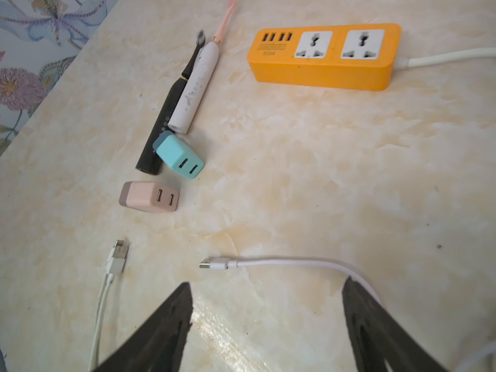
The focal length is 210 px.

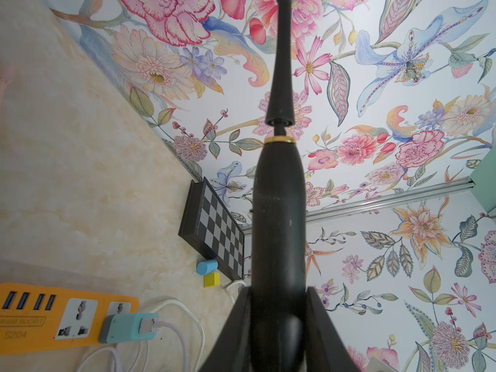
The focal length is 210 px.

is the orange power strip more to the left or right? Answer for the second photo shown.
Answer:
left
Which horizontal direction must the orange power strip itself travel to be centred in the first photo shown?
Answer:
left
